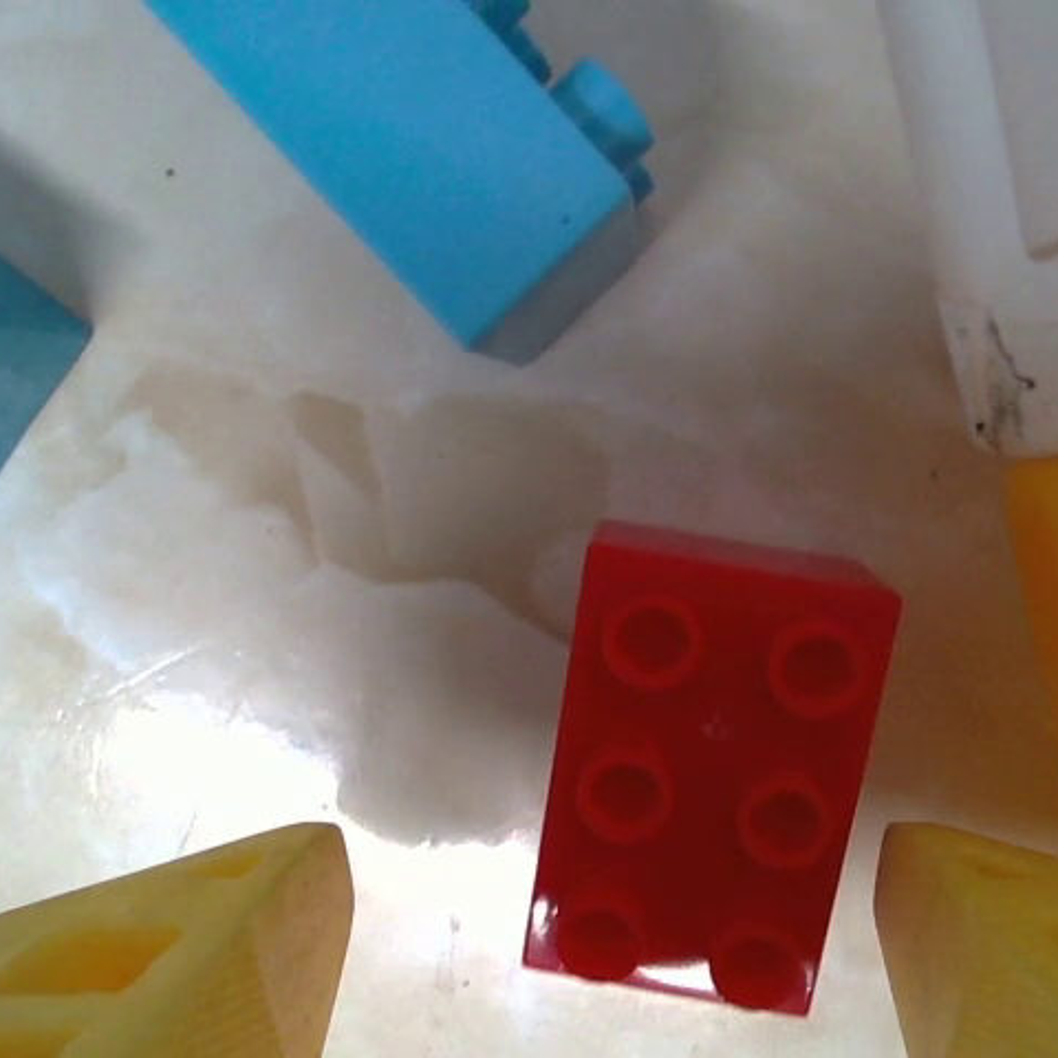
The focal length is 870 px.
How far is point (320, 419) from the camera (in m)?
0.105
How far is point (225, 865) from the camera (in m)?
0.080
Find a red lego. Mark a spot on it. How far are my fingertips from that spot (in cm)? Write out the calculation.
Where the fingertips would meet: pixel (616, 866), depth ≈ 9.3 cm
Red lego: pixel (726, 677), depth ≈ 8.6 cm
Forward = object depth - fingertip depth = 8.6 - 9.3 = -0.7 cm
Right of the fingertips ≈ 1.1 cm
Down from the fingertips ≈ -2.2 cm
Distance = sqrt(forward^2 + right^2 + down^2) = sqrt((-0.7)^2 + 1.1^2 + (-2.2)^2) = 2.6 cm
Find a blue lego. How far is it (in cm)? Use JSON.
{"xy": [494, 188], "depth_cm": 6.9}
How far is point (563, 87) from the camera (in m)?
0.071
